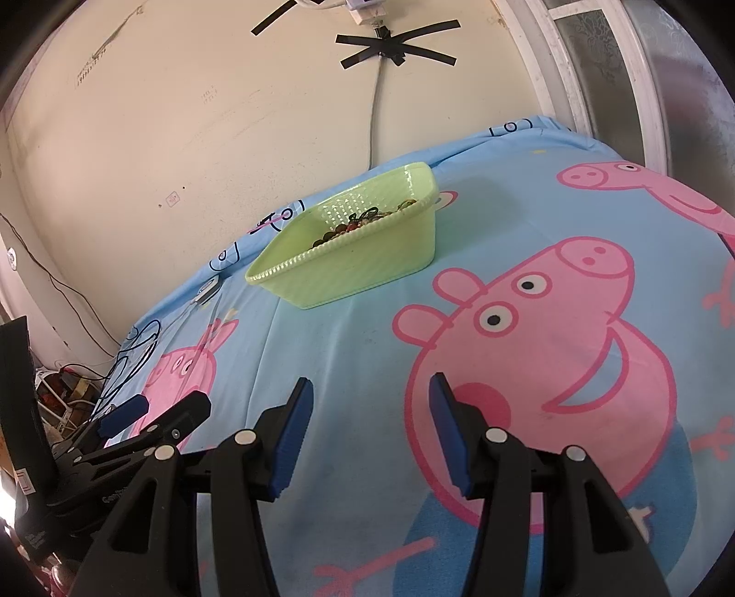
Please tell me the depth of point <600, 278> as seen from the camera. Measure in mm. 121 mm
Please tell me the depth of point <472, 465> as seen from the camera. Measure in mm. 67 mm
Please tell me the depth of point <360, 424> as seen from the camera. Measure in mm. 135 mm
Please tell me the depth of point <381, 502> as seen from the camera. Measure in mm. 100 mm
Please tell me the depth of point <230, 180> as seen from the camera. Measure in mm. 438 mm
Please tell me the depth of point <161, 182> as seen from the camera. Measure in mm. 414 mm
